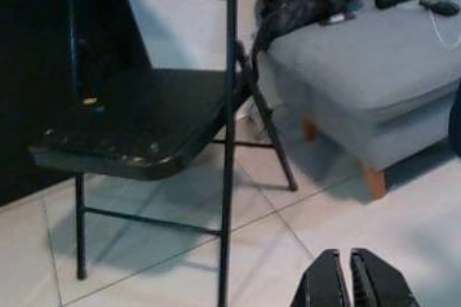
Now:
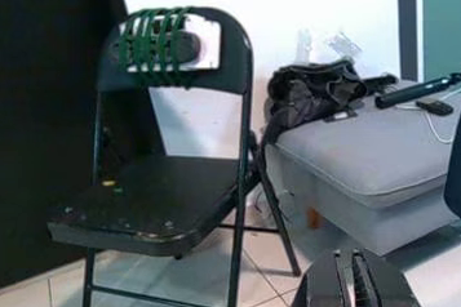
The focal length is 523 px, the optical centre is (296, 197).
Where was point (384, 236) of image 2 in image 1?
[383, 151]
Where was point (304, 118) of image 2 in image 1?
[297, 21]
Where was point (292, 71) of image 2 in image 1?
out of view
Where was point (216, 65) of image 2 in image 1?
out of view
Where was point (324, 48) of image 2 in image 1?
out of view
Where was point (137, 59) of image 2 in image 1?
out of view
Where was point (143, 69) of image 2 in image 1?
out of view
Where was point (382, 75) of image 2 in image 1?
out of view
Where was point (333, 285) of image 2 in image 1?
on the gripper
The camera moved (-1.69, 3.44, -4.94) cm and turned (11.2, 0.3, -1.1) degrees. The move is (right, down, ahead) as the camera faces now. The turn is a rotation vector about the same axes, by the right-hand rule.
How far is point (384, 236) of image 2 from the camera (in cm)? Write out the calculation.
Same point in image 1: (383, 151)
Lens distortion: small
With the camera's turn undone = (383, 151) rotated by (-11.2, -0.3, 1.1) degrees = (380, 255)
Disparity in y = 255 - 236 = 19 px
Pixels from centre = 255 - 197 = 58 px
Depth = (focal length * move down - pixels from centre * move ahead) / disparity = (523 * 3.44 - 58 * (-4.94)) / 19 = (1799.12 - (-286.52)) / 19 = 2085.64 / 19 = 109.8 cm
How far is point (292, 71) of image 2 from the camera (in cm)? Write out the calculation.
Same point in image 1: out of view, so can't triangulate
Estimated depth ≈ 130.7 cm
